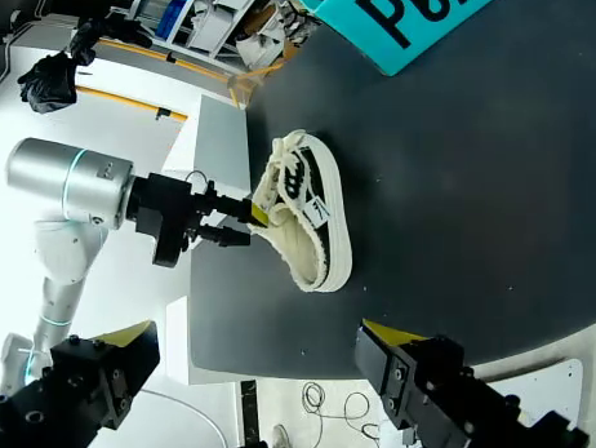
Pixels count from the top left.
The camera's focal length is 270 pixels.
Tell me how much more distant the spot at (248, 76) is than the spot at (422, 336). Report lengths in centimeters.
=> Looks like 183.7cm.
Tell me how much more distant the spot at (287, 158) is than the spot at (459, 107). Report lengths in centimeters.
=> Looks like 11.2cm.
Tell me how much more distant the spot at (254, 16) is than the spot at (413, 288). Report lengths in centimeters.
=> Looks like 176.0cm.
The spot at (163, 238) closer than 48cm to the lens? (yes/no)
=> Yes
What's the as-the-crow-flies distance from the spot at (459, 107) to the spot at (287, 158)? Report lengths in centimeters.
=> My estimate is 24.2cm.
